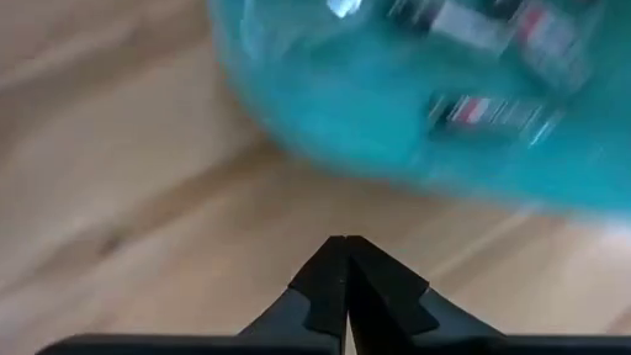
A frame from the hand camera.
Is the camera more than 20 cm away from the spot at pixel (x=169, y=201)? No
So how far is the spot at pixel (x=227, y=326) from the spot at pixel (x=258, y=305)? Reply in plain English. In the real scene, the spot at pixel (x=227, y=326) and the spot at pixel (x=258, y=305) are separated by 1.3 cm, point to point.
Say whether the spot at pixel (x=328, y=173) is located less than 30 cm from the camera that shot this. Yes
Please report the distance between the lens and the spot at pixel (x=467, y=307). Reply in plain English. The spot at pixel (x=467, y=307) is at a depth of 19.0 cm.
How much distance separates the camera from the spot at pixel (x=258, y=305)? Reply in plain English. The depth of the spot at pixel (x=258, y=305) is 14.7 cm.
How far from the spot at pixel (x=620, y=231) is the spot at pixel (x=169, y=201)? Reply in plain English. The spot at pixel (x=169, y=201) and the spot at pixel (x=620, y=231) are 23.3 cm apart.
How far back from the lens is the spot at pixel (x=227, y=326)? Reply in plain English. The camera sees the spot at pixel (x=227, y=326) at a depth of 14.5 cm.
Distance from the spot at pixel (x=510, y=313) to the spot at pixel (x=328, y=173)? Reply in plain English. The vector from the spot at pixel (x=328, y=173) to the spot at pixel (x=510, y=313) has a length of 13.4 cm.
